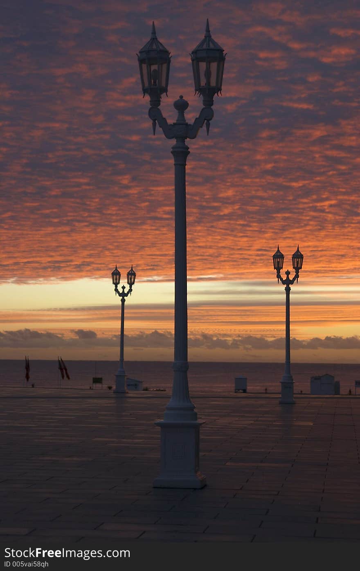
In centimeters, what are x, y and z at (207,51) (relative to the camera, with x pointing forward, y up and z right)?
(1366, 389, 46)

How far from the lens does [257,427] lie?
2423 centimetres

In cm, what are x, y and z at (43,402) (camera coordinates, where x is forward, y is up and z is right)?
(3603, -513, -600)

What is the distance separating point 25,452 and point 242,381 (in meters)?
34.3

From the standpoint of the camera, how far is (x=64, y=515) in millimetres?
10781

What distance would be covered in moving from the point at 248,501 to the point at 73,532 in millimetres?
3191

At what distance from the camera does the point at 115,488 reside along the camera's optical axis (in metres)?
13.1

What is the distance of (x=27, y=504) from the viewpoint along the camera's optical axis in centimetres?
1159

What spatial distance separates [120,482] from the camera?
45.0 feet

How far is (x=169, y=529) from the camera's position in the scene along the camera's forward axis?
9.95 m

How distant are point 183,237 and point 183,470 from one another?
3971mm

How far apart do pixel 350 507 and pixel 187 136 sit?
6.87 meters

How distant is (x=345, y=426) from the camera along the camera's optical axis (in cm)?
2497

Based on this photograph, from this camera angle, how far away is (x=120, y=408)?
1291 inches

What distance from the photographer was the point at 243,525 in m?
10.3

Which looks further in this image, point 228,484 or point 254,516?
point 228,484
